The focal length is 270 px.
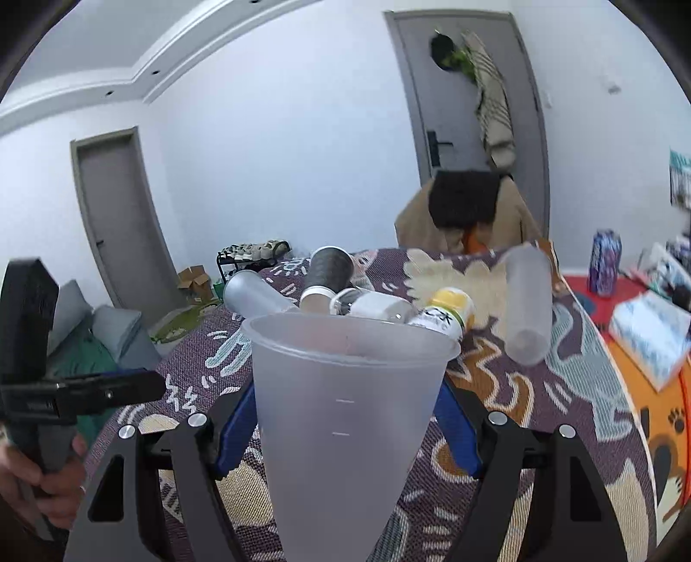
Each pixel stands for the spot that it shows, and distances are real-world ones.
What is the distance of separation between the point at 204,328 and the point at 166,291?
2.55 meters

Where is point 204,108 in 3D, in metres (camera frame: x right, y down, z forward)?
(-1.167, -1.563, 1.561)

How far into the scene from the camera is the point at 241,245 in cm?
204.2

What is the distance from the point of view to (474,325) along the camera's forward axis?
13.28 inches

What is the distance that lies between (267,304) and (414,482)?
31.9 cm

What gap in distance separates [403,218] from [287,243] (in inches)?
45.38

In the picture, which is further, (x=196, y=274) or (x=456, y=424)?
(x=196, y=274)

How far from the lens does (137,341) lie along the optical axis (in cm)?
114.9

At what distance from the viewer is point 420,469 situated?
18.4 cm

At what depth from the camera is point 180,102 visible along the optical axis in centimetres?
155.4

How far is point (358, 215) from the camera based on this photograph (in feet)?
5.74

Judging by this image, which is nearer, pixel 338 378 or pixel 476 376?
pixel 338 378

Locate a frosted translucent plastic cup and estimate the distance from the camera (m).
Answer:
(346,401), 0.072 m

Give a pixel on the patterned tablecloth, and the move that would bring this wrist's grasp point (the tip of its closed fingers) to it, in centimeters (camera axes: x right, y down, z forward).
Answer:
(496, 389), offset (15.9, 6.2, 10.7)

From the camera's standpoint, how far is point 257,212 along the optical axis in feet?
6.37

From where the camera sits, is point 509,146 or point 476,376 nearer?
point 476,376

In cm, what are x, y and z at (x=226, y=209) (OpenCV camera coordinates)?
(-100.2, -73.3, 199.7)

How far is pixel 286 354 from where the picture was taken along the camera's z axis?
2.99 inches

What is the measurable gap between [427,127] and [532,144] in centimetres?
69.2
